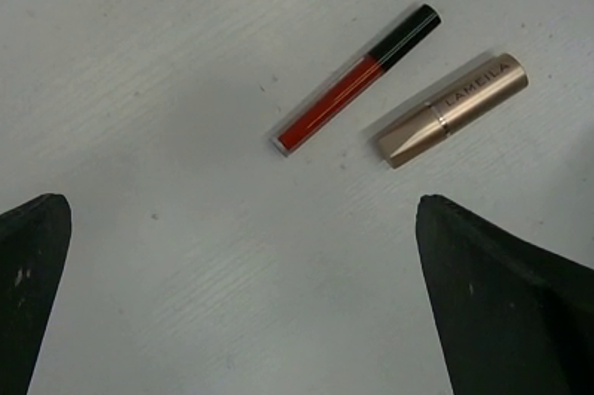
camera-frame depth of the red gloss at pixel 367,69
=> around 28.9 cm
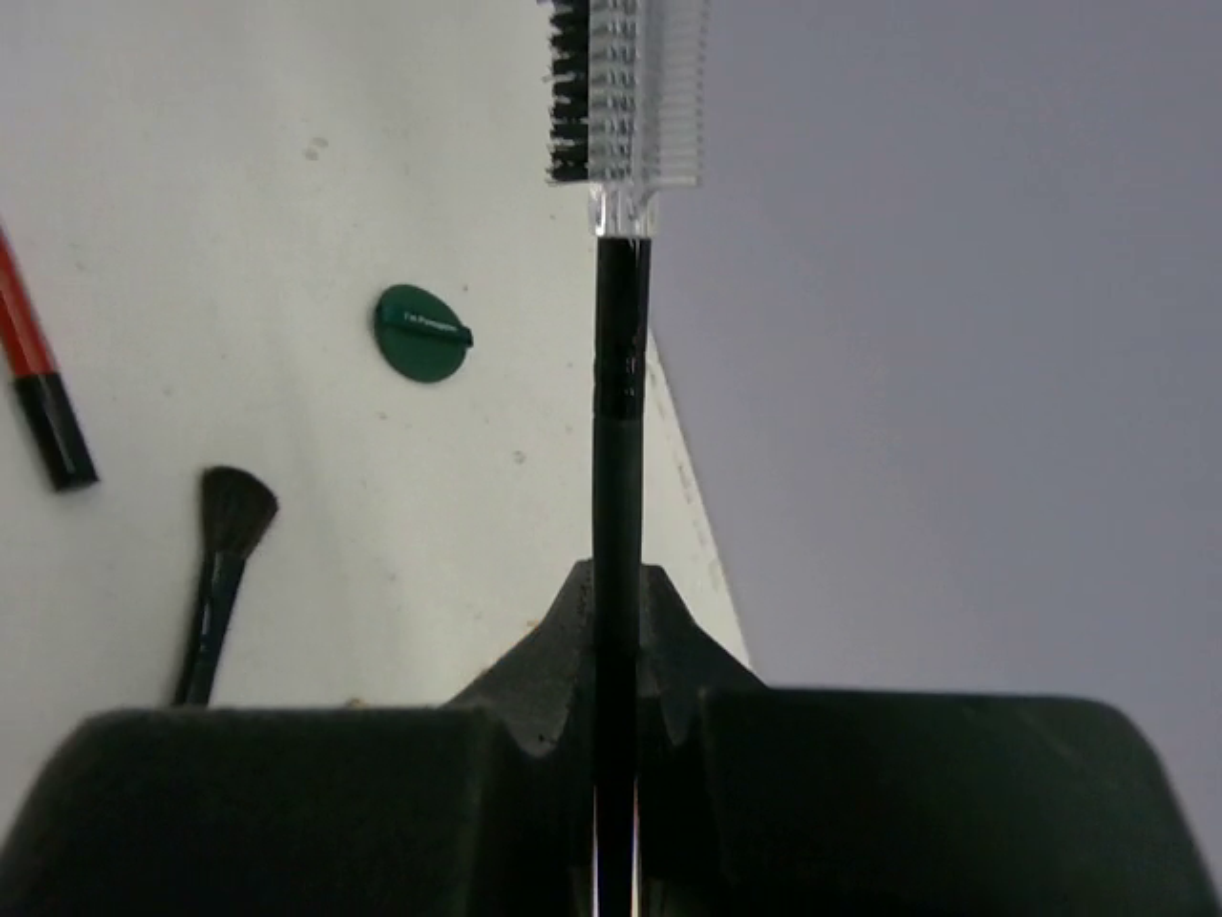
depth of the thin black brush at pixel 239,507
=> around 29.4 cm
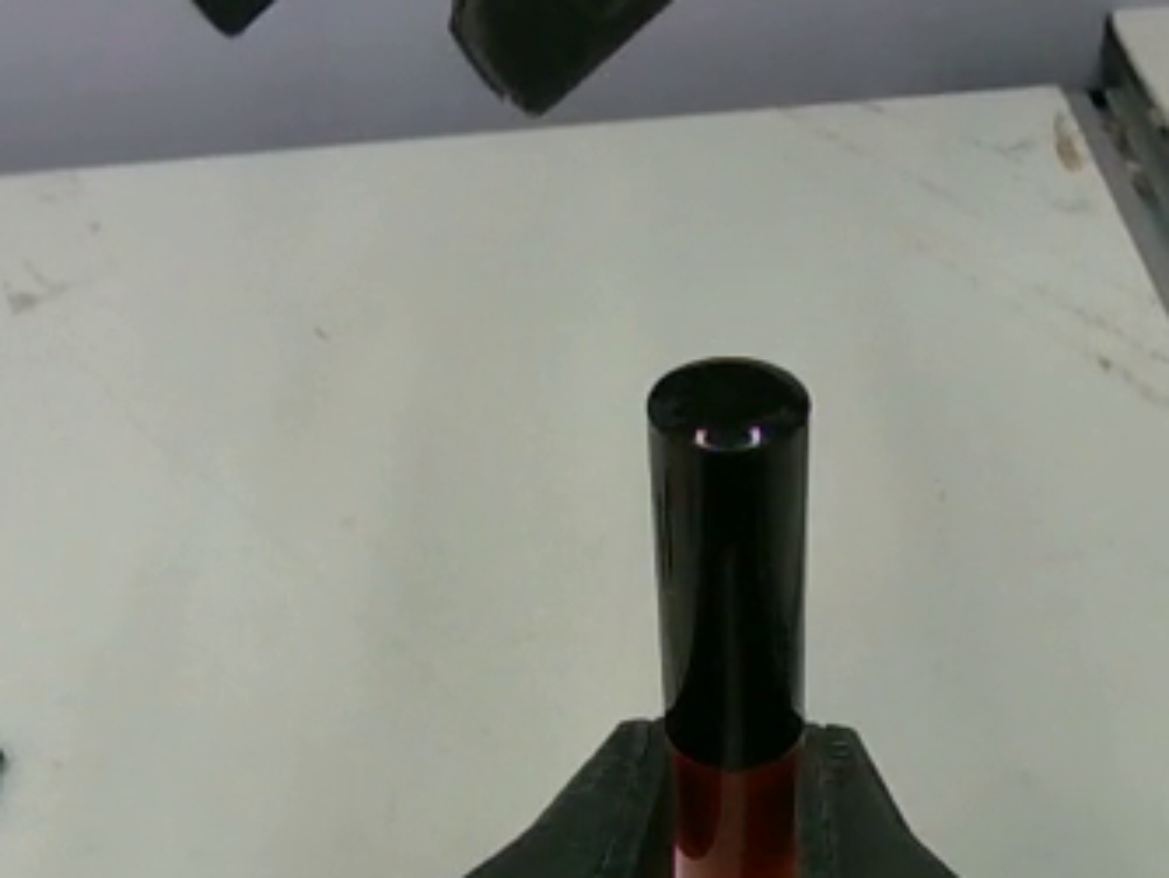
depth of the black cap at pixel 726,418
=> around 11.0 cm
